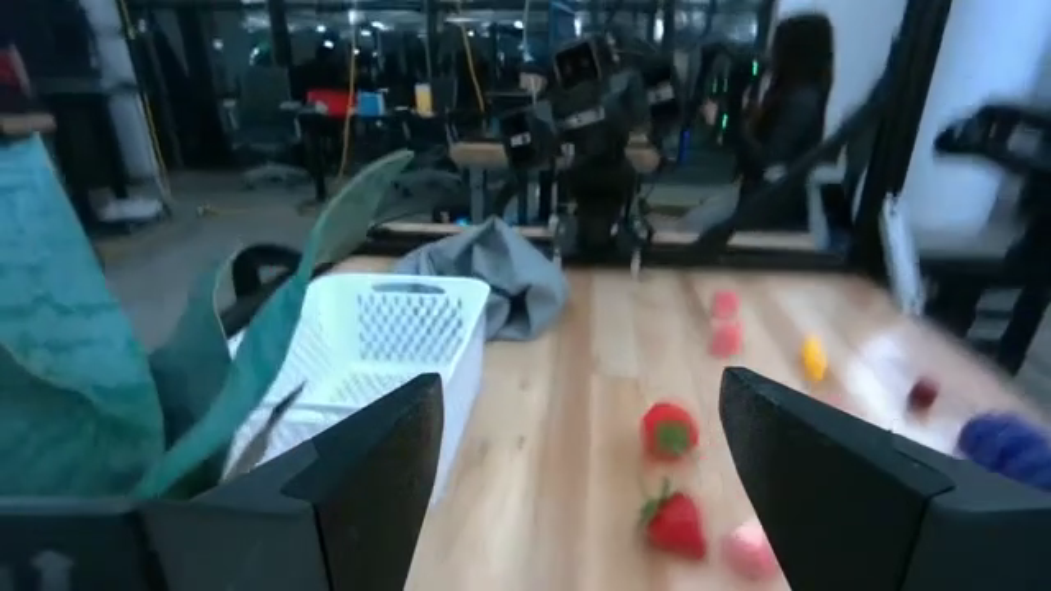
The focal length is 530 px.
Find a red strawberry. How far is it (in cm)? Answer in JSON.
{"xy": [669, 426], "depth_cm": 35.8}
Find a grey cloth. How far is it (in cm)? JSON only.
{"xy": [486, 253], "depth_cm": 59.8}
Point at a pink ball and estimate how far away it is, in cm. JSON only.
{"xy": [746, 547], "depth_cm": 28.9}
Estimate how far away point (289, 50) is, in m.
4.454
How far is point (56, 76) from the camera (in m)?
3.415
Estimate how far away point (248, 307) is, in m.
0.567
